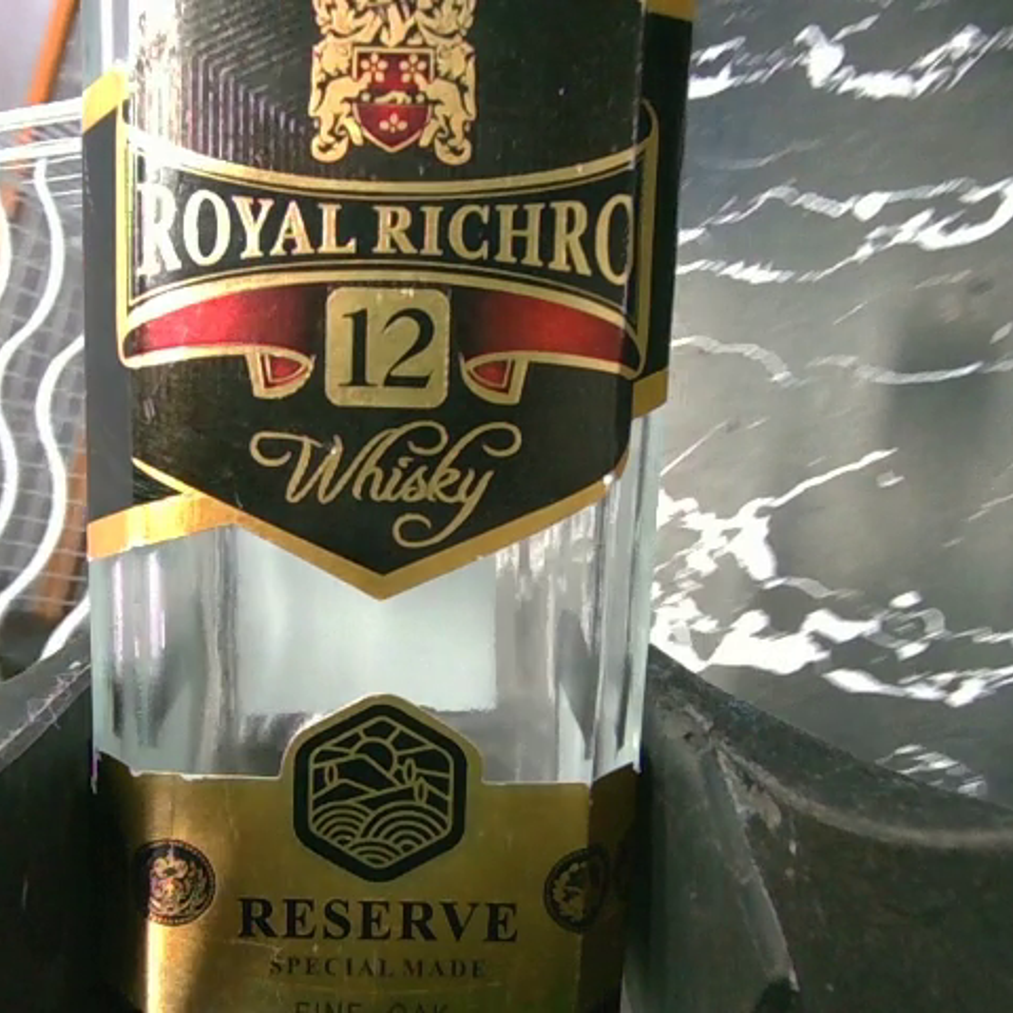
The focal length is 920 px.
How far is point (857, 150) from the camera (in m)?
0.29
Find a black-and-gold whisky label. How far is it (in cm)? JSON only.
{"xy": [380, 167], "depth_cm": 8.6}
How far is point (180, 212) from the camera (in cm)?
8.8
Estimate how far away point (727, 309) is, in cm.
30.4
